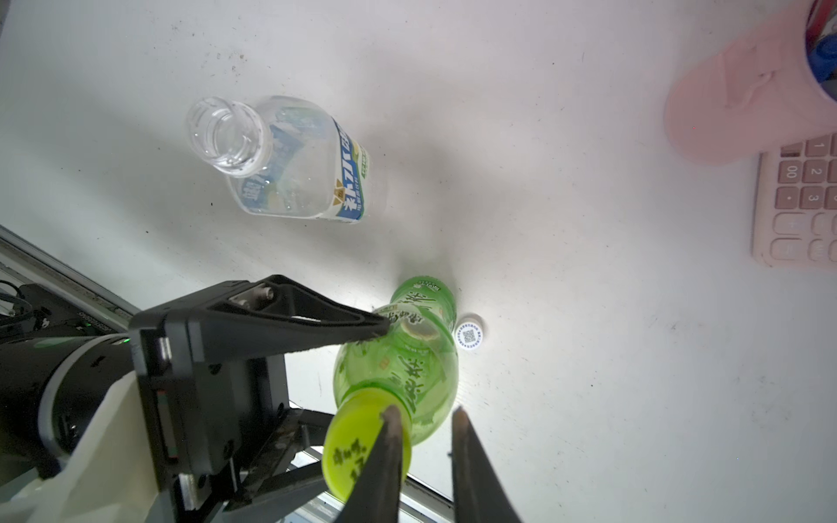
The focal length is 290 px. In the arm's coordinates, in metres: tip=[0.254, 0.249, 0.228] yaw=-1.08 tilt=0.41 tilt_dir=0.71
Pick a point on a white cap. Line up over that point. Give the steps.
White cap: pixel (469, 334)
Where the gripper would land: (431, 371)
Offset right in the picture ≈ 0.029 m
Offset up in the picture ≈ -0.035 m (as if seen from straight overhead; perspective puts the point's pixel above the landing spot)
Picture right, in the arm's axes = (cos(yaw), sin(yaw)) = (cos(-1.08), sin(-1.08)) = (0.471, -0.882)
Picture up, in the arm's axes = (-sin(yaw), cos(yaw)) = (0.882, 0.471)
Move = offset right × picture right + offset up × picture up = 0.029 × (0.471, -0.882) + (-0.035) × (0.882, 0.471) = (-0.017, -0.042) m
Target = tip + move = (0.254, 0.249) + (-0.017, -0.042) = (0.237, 0.207) m
Distance to move = √((-0.017)² + (-0.042)²) = 0.045 m
Already lined up (within 0.02 m)? 0.045 ≥ 0.02, so no
